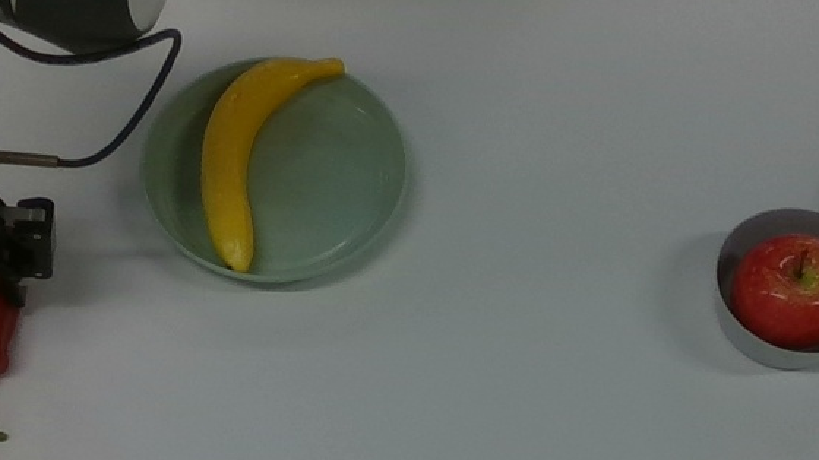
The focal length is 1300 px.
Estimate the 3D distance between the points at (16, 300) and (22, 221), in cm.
9.5
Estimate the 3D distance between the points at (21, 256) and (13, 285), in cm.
2.6
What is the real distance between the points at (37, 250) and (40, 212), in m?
0.027
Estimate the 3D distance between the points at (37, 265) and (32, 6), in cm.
22.7
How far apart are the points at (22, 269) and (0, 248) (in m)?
0.025
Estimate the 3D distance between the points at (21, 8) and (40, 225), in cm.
17.9
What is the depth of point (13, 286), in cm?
89.4
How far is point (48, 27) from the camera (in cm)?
68.8
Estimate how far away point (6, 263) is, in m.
0.864
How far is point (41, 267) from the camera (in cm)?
86.8
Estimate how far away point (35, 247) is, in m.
0.846
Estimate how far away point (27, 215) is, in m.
0.832
